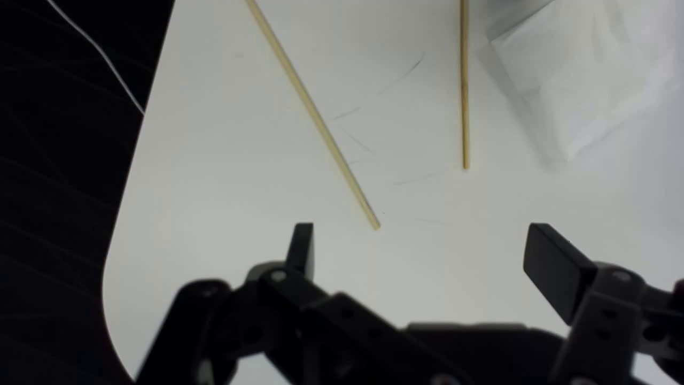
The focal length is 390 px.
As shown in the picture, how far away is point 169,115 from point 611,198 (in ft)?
1.23

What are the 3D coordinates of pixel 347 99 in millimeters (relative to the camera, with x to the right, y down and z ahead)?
(2, -77, 320)

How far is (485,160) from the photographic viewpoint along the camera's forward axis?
325mm

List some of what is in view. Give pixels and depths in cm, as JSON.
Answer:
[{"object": "white sheet", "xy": [582, 70], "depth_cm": 29.9}, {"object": "table", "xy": [214, 161], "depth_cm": 33.6}]

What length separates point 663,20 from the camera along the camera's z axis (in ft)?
0.96

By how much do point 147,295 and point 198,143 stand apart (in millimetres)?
155

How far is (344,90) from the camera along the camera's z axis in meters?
0.32

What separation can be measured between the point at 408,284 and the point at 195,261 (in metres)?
0.19

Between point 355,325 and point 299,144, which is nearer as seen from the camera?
point 355,325

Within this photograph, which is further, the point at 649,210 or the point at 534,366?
the point at 649,210

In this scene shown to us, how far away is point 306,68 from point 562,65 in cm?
19.7

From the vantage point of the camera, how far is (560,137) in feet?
1.02

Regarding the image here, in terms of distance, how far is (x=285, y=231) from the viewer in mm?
347

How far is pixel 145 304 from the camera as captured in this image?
36.9cm

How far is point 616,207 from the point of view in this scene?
1.078 feet

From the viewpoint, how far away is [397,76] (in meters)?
0.31

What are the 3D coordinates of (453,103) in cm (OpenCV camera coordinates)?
(8.8, -7.3, 31.7)
